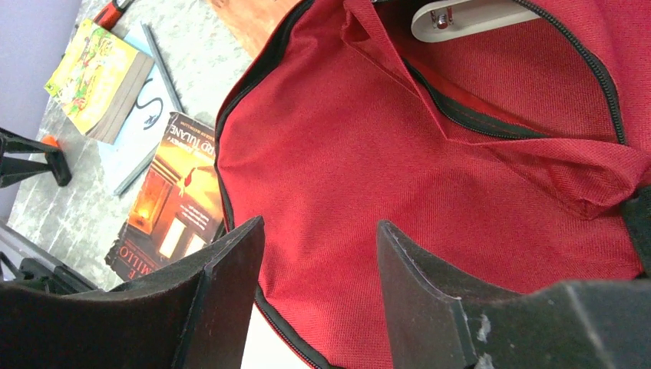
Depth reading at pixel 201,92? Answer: about 0.404 metres
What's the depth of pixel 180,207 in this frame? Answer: about 0.357 metres
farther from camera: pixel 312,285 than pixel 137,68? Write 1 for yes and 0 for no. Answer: 0
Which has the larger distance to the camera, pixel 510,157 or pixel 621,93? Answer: pixel 510,157
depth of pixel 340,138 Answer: about 0.249 metres
